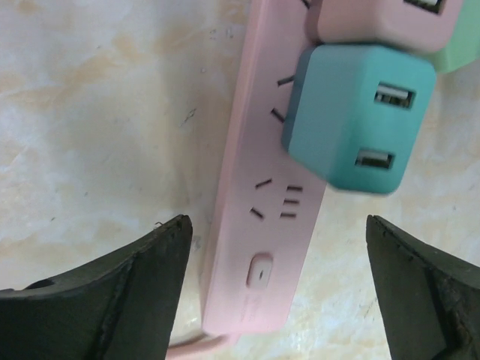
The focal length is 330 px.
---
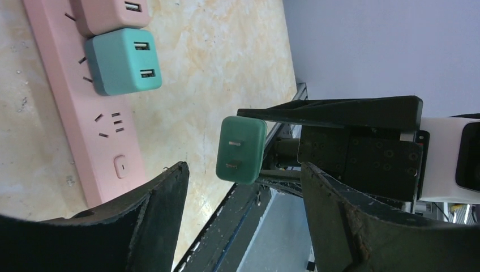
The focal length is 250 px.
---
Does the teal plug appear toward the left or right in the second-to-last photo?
right
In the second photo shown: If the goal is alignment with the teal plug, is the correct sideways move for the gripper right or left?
left
